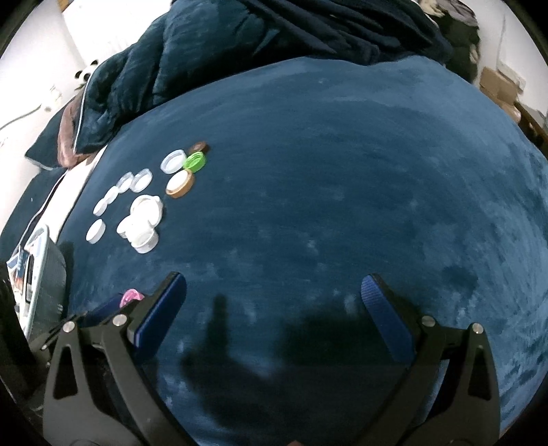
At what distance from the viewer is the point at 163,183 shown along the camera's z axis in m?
0.270

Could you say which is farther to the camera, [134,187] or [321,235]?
[134,187]

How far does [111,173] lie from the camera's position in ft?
1.243

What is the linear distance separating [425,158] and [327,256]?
14.7 cm

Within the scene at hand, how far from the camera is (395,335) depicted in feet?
0.219

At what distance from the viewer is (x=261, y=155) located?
23.1cm

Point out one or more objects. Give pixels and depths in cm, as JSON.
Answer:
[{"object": "bed", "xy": [342, 171], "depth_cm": 18.3}]

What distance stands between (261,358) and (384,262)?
103 millimetres

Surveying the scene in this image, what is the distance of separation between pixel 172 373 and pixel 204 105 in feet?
1.539

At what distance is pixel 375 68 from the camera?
12.51 inches

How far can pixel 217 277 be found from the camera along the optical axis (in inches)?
6.22

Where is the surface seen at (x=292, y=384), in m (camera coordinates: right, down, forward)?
(0.014, 0.102, 0.100)

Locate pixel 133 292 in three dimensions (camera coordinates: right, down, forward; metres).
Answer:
(-0.127, 0.068, 0.158)

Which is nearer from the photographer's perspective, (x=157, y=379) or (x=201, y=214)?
(x=157, y=379)

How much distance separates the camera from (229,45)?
0.403 meters

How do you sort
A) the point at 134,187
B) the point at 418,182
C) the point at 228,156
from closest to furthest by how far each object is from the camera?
the point at 418,182 → the point at 228,156 → the point at 134,187

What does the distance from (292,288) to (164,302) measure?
0.277 feet

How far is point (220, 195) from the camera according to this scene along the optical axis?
0.212 metres
